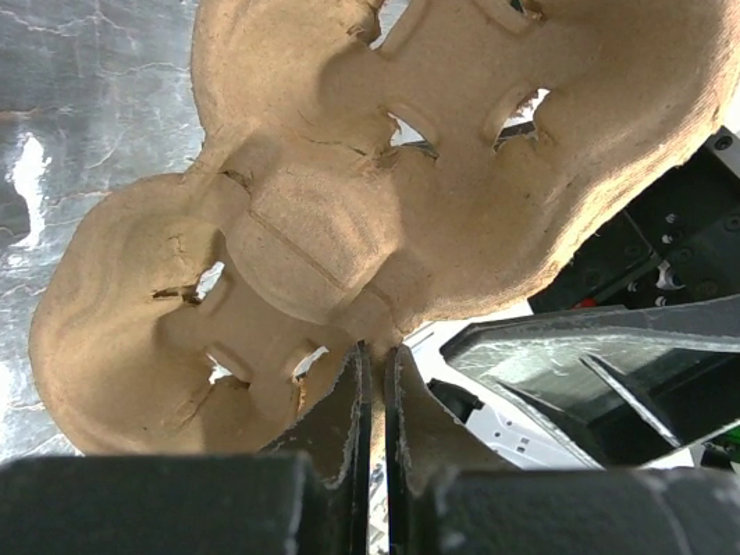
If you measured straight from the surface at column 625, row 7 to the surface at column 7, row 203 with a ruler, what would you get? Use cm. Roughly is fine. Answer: 19 cm
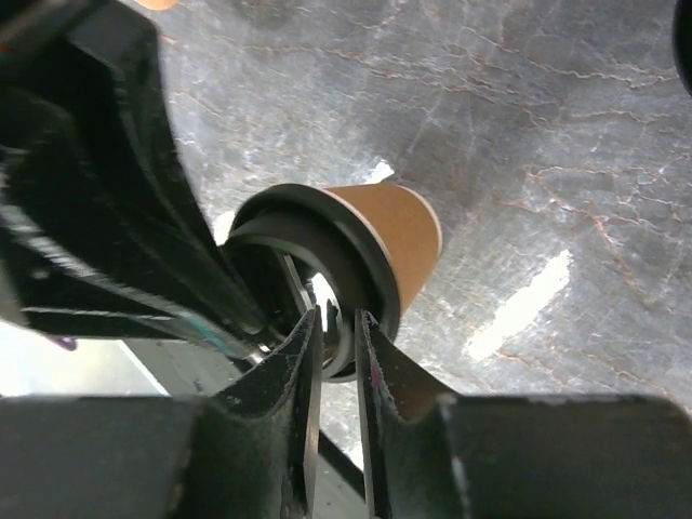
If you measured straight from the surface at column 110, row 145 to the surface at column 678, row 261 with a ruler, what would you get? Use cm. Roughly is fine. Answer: 23 cm
